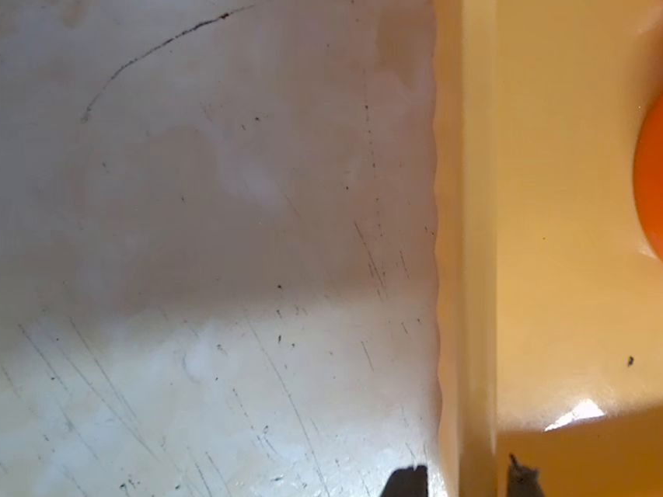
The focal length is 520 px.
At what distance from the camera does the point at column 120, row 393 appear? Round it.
0.14m
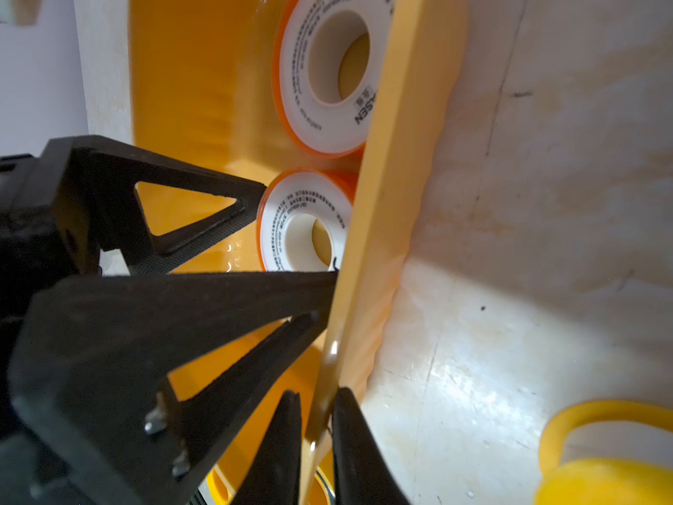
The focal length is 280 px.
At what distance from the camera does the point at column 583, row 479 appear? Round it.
0.08m
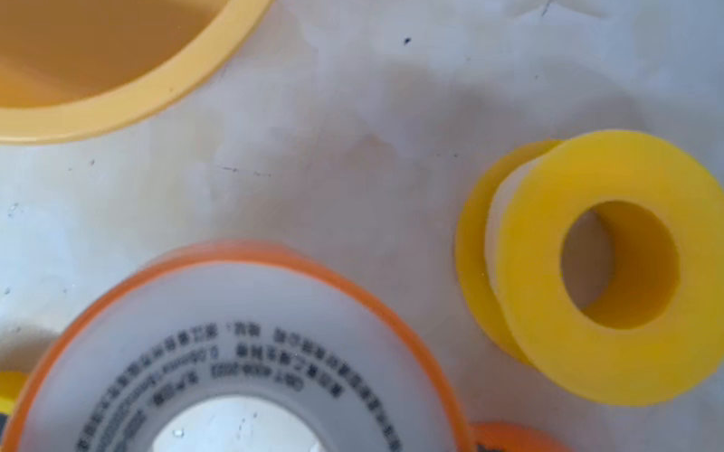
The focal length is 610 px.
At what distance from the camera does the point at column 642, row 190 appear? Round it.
0.16m
